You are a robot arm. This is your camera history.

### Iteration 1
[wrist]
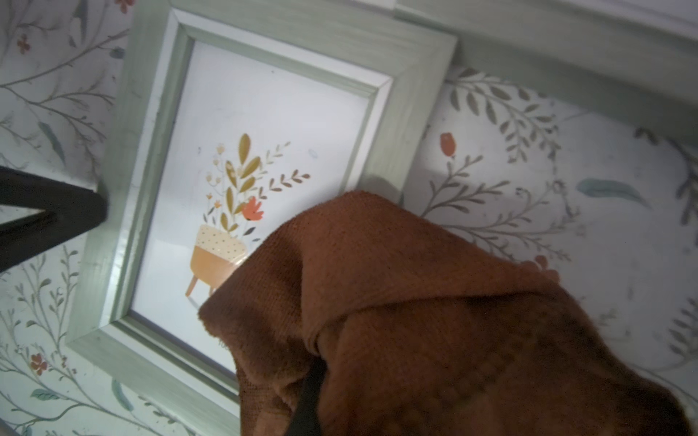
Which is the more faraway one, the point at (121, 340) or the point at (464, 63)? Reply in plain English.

Comparing how far the point at (121, 340) and the point at (464, 63) are from the camera, the farther is the point at (121, 340).


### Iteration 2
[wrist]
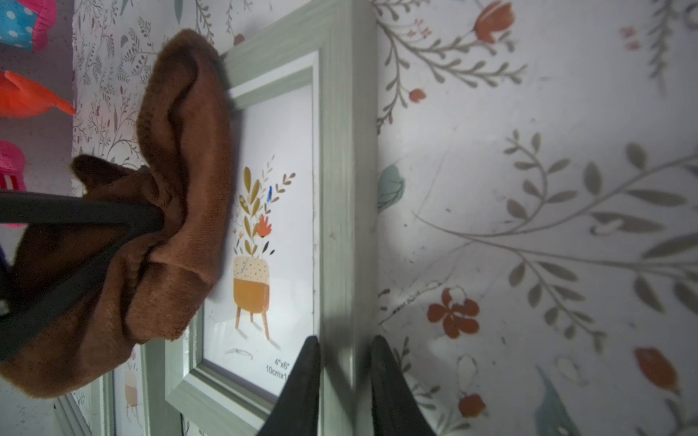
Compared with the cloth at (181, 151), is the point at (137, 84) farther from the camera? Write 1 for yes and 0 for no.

1

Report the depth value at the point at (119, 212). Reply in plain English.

The camera's distance to the point at (119, 212) comes out to 131 millimetres.

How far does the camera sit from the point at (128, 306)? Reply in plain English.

The estimated depth of the point at (128, 306) from the camera is 131 millimetres.


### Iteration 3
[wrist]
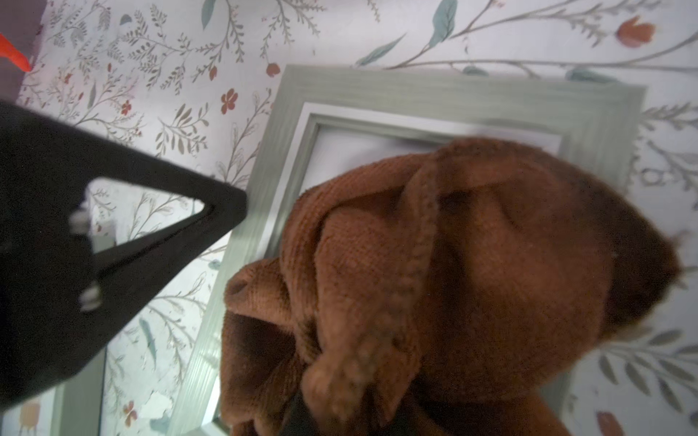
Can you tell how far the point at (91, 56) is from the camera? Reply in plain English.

The z-distance from the camera to the point at (91, 56) is 267 millimetres.

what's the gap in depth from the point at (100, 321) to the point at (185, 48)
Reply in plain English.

The depth of the point at (185, 48) exceeds that of the point at (100, 321) by 133 millimetres.

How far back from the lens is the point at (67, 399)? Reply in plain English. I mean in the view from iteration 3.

The picture puts the point at (67, 399) at a depth of 162 millimetres.

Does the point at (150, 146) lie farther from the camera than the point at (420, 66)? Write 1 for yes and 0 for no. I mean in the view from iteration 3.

1


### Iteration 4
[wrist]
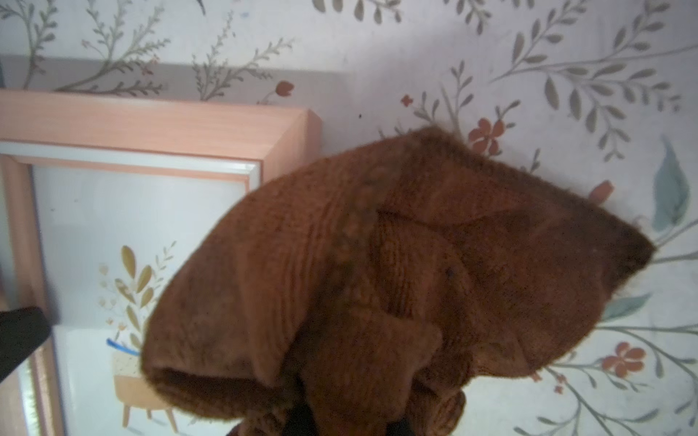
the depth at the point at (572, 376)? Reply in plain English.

From where the picture was taken, the point at (572, 376) is about 106 millimetres away.

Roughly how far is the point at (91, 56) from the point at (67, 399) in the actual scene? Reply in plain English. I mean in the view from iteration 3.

The real-world distance between the point at (91, 56) and the point at (67, 399) is approximately 310 millimetres.

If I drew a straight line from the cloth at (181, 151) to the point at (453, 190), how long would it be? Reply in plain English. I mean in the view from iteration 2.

The 3D distance between the cloth at (181, 151) and the point at (453, 190) comes to 140 millimetres.

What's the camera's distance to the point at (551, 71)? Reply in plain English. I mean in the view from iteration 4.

The camera's distance to the point at (551, 71) comes out to 88 millimetres.

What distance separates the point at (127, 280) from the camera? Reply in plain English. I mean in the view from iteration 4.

From the lens, the point at (127, 280) is about 118 millimetres away.

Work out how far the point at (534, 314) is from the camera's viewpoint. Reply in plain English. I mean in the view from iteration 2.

The point at (534, 314) appears at a camera distance of 76 millimetres.

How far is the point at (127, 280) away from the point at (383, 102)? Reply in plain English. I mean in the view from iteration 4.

Straight-line distance, the point at (127, 280) to the point at (383, 102): 141 millimetres.

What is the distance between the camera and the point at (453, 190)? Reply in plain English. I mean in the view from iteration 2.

From where the picture was taken, the point at (453, 190) is about 88 millimetres away.

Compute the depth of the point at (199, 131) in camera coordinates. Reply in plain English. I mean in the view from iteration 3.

From the lens, the point at (199, 131) is about 181 millimetres away.

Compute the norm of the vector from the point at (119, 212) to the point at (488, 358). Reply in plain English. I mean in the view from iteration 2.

The point at (119, 212) and the point at (488, 358) sit about 182 millimetres from each other.

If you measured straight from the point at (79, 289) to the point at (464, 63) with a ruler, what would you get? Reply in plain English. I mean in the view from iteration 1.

Straight-line distance, the point at (79, 289) to the point at (464, 63): 239 millimetres.

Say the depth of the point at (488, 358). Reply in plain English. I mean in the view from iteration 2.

Seen from the camera, the point at (488, 358) lies at a depth of 82 millimetres.

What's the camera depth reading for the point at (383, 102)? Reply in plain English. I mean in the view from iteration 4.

The scene depth at the point at (383, 102) is 95 millimetres.

